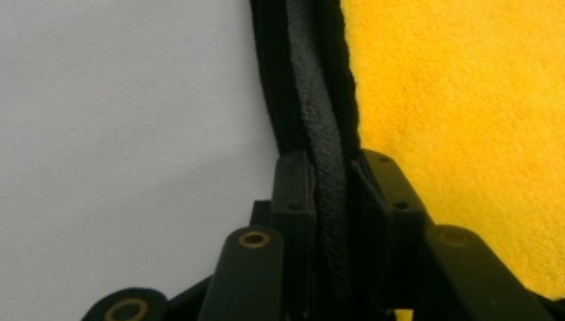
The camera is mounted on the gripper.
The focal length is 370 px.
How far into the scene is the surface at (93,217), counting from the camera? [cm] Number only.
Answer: 11.0
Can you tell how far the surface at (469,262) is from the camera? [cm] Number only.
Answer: 6.3
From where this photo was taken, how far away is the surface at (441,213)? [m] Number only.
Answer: 0.104
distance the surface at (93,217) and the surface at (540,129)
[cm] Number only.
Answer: 14.5
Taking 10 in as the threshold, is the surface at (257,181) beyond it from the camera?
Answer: No
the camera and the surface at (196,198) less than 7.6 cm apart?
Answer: No
